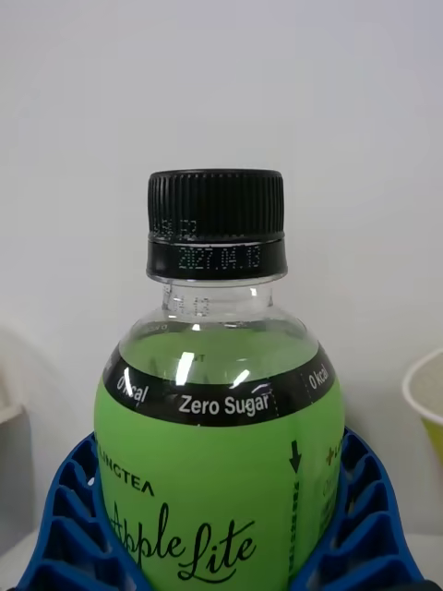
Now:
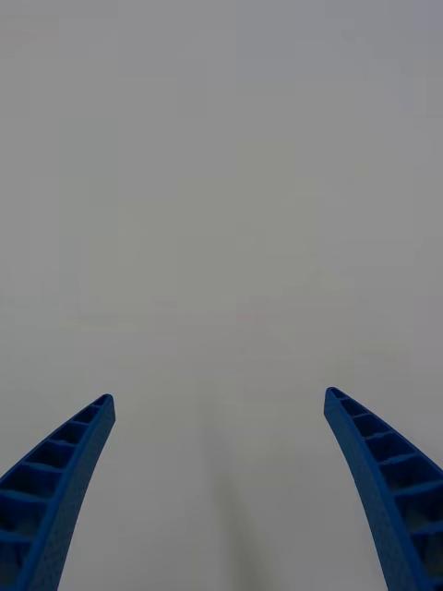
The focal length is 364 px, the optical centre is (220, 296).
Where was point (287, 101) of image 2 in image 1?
out of view
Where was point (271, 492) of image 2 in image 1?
out of view
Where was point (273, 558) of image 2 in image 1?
out of view
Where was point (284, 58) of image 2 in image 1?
out of view
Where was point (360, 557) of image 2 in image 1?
out of view
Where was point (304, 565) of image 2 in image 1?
out of view
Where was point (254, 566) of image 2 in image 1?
out of view
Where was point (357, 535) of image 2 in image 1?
out of view
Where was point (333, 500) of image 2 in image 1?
out of view
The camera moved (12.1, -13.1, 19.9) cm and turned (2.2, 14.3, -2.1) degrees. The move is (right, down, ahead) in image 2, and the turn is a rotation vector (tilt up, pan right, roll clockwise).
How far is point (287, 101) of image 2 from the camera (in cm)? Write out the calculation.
In image 1: out of view, so can't triangulate
Depth: about 34.2 cm
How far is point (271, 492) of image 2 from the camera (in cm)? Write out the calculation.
In image 1: out of view, so can't triangulate
Depth: about 23.1 cm
